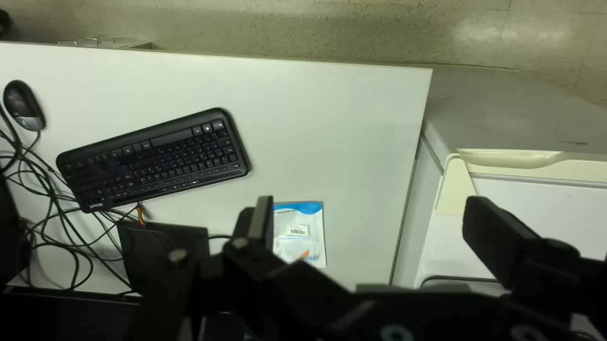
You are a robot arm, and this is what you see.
In camera coordinates, the packet has a depth of 87.2 cm.
In camera coordinates, the white desk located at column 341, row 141 has a depth of 75.6 cm.
In camera coordinates, the keyboard has a depth of 80.2 cm.
In camera coordinates, the mouse has a depth of 77.5 cm.
The direct distance between the white desk and the keyboard located at column 157, row 158 works out to 42.4 cm.
